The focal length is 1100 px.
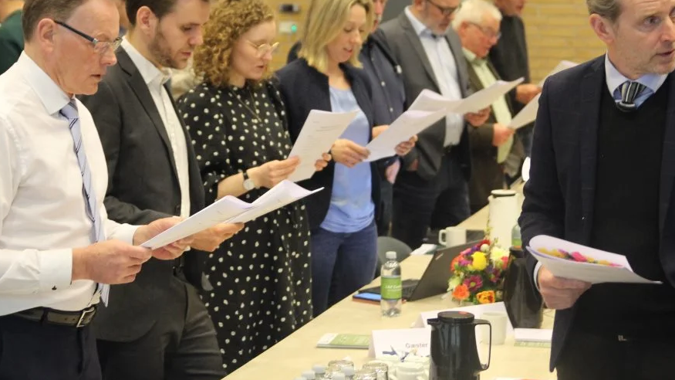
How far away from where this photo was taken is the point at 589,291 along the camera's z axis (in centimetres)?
232

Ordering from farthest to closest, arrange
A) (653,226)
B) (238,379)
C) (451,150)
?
1. (451,150)
2. (238,379)
3. (653,226)

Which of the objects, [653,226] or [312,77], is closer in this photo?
[653,226]

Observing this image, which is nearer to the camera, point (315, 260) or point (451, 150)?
point (315, 260)

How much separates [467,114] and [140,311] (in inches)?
135

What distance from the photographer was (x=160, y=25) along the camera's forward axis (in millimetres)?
3235

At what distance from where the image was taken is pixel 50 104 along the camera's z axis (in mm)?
2543

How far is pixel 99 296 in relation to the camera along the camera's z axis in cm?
272

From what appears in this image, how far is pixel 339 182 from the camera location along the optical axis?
464cm

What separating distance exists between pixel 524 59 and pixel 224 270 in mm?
4559

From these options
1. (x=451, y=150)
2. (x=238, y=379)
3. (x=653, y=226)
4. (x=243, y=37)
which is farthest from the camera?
(x=451, y=150)

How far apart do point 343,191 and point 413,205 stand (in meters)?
1.40

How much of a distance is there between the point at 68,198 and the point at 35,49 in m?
0.36

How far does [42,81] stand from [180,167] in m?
0.79

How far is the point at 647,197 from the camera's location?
7.41ft

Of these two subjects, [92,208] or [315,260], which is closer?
[92,208]

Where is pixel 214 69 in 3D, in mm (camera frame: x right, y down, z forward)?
(-439, -430, 3950)

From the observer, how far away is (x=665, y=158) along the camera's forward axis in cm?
222

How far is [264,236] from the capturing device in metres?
4.06

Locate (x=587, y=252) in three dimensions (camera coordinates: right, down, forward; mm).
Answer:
(468, 116, 2045)

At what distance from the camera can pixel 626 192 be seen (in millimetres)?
2277

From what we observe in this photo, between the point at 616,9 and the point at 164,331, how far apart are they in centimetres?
158

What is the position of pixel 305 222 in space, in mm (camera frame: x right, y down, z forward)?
(-124, 123, 4236)
